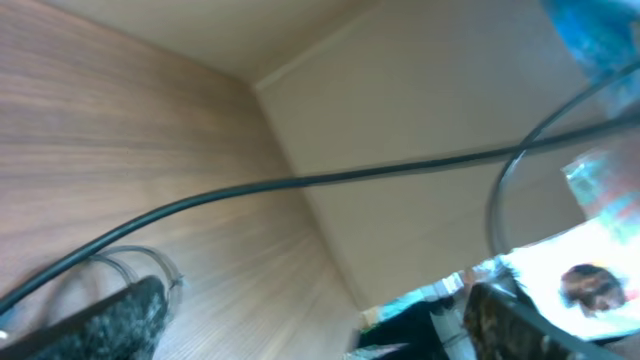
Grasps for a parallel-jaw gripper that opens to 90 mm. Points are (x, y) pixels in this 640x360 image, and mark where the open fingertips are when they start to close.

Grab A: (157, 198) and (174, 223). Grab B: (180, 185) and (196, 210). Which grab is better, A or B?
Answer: A

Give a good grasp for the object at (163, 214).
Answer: [[161, 199], [176, 220]]

